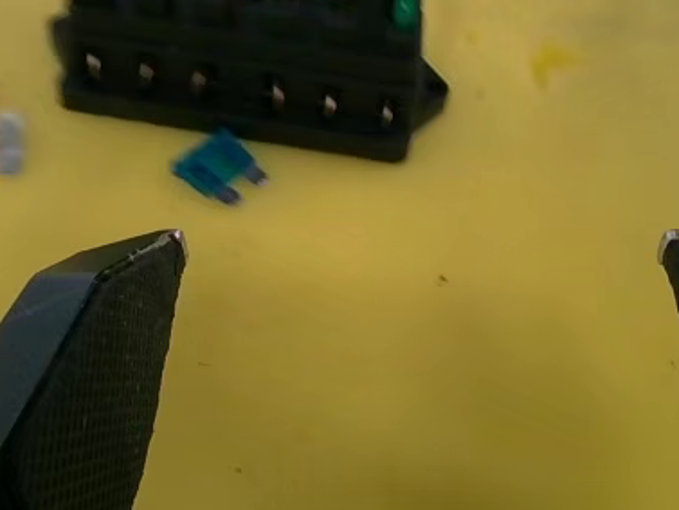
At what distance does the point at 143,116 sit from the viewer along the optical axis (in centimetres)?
18.5

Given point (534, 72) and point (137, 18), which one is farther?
point (534, 72)

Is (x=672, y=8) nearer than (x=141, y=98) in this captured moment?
No

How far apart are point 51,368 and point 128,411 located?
0.02 meters

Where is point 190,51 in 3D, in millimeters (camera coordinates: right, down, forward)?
(-38, -52, 176)

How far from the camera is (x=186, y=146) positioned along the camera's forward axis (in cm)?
18.4

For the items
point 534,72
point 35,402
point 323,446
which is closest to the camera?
point 35,402

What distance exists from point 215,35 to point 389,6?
45mm

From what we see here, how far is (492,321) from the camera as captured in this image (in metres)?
0.16

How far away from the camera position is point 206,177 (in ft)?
0.58

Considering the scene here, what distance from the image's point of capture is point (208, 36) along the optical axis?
17.3 cm

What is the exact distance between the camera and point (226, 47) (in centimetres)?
17.5

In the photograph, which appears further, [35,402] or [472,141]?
[472,141]

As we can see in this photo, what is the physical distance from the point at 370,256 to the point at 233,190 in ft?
0.12

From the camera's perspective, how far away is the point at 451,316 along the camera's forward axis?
0.520 feet

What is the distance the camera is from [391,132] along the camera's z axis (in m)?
0.18

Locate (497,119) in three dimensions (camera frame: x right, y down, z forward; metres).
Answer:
(0.046, -0.040, 0.204)

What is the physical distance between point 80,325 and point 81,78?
0.13 m

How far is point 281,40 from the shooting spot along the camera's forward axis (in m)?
0.17

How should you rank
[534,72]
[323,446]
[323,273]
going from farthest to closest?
[534,72] → [323,273] → [323,446]

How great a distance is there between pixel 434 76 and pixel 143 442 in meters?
0.14

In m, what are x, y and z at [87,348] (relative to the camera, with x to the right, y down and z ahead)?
(-0.025, 0.009, 0.071)

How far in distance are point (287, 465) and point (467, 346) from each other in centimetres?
5.0
